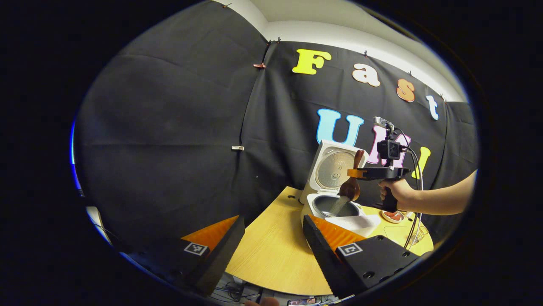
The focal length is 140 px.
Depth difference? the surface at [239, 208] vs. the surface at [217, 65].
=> 55.4 cm
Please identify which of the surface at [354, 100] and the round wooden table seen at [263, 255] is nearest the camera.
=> The round wooden table seen at [263, 255]
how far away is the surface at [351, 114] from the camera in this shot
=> 79.1 cm
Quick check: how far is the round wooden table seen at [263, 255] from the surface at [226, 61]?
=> 106.6 cm
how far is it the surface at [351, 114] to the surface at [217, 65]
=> 92.4 cm
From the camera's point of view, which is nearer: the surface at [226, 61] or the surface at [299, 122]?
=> The surface at [226, 61]
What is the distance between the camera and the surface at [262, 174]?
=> 104.9 cm
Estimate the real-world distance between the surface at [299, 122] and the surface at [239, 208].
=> 94.9 cm
